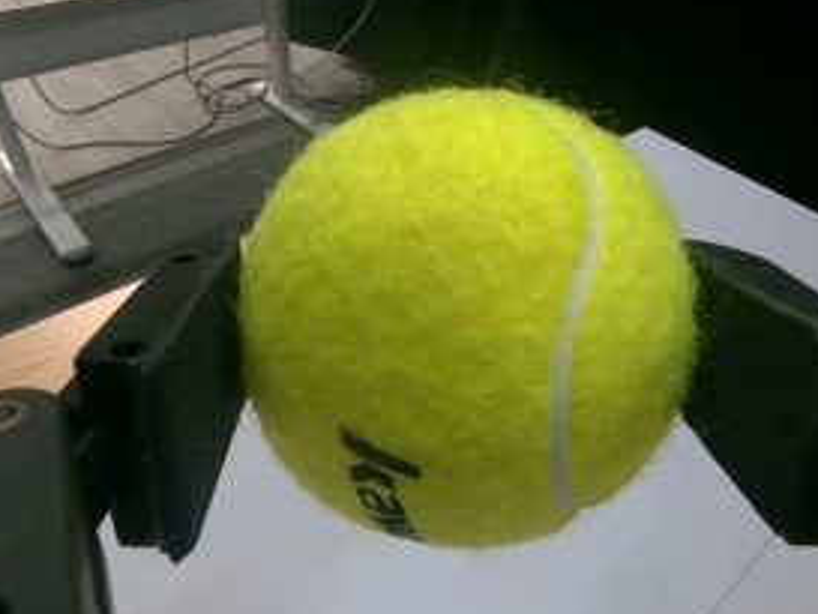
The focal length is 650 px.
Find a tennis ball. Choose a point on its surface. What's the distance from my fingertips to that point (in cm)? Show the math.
Where the fingertips would meet: pixel (444, 313), depth ≈ 10.8 cm
Tennis ball: pixel (465, 277), depth ≈ 7.9 cm
Ahead = object depth - fingertip depth = 7.9 - 10.8 = -2.9 cm
Right of the fingertips ≈ 0.1 cm
Down from the fingertips ≈ -0.3 cm
Straight-line distance = sqrt(ahead^2 + right^2 + down^2) = sqrt((-2.9)^2 + 0.1^2 + (-0.3)^2) = 2.9 cm
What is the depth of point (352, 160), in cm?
8.6
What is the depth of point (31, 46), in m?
1.478
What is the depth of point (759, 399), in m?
0.089
